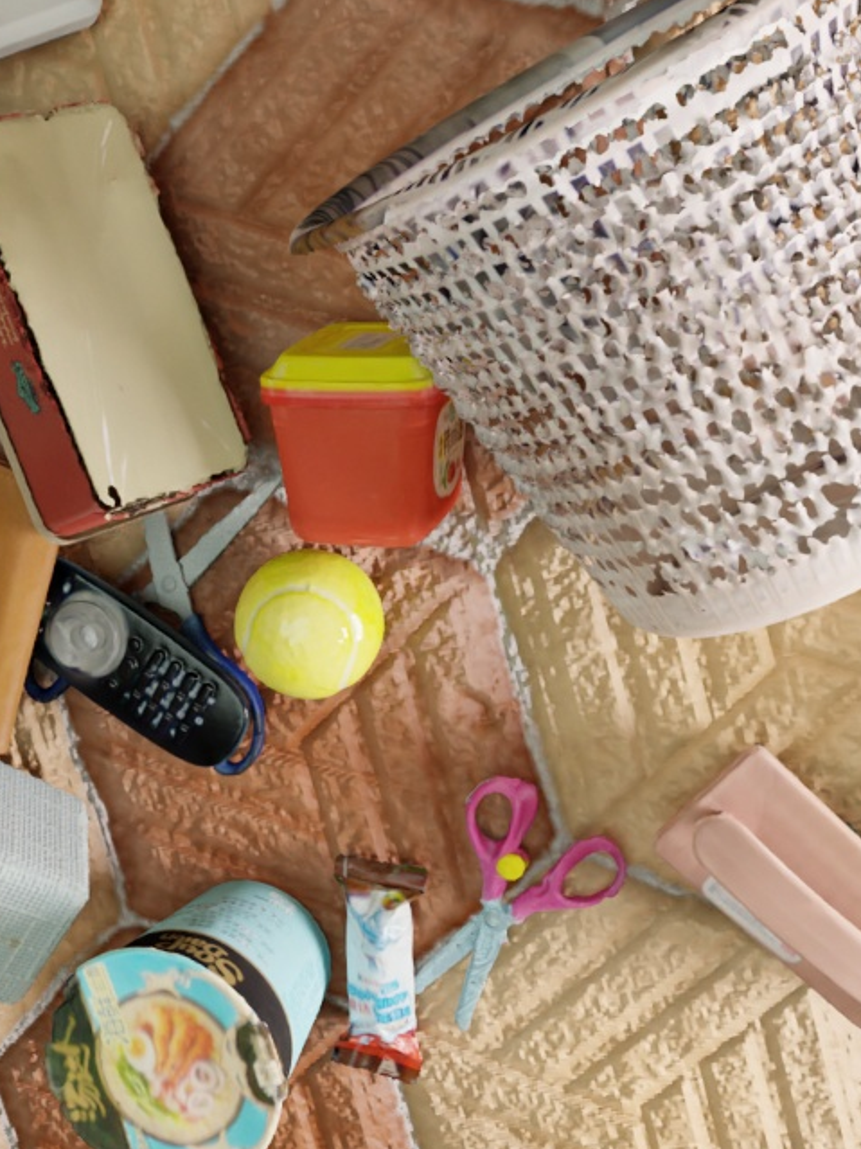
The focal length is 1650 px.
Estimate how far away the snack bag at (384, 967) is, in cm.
76.6
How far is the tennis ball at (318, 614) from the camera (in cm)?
71.7
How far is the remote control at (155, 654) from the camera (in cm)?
75.6
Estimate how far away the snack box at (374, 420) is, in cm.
67.8
